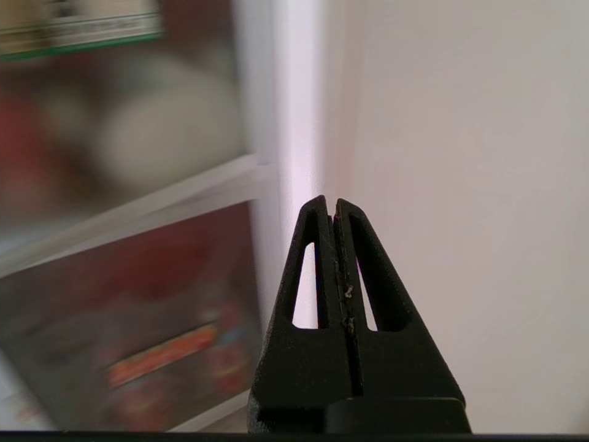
Camera-to-spot at pixel <277, 48> range? Tell me briefly.
About 62.5 cm from the camera.
How much deeper does the spot at pixel <235, 328> sit in the image than the spot at pixel <261, 169>? Tell me briefly.
Just about 20.3 cm.
Judge whether the spot at pixel <136, 242> lies more than 160 cm away from the camera.
No
I need to know which is nearer the camera, the spot at pixel <108, 278> or the spot at pixel <18, 172>. Tell me briefly.
the spot at pixel <18, 172>
